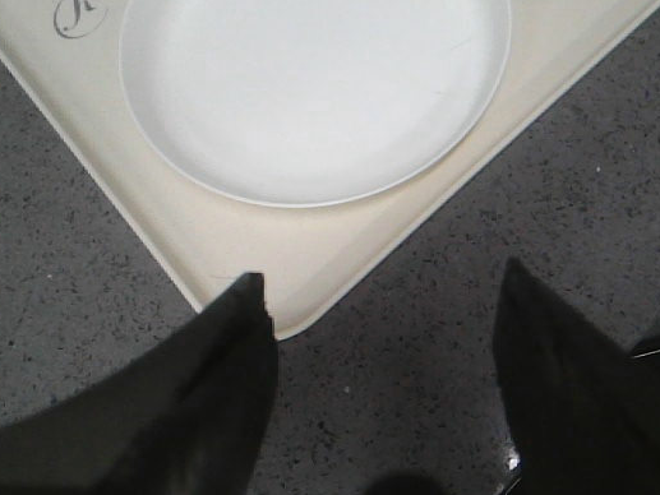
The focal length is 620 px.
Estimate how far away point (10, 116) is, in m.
0.317
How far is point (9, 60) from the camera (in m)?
0.315
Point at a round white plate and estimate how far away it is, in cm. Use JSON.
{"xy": [314, 42], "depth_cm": 31.4}
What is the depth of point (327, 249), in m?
0.275
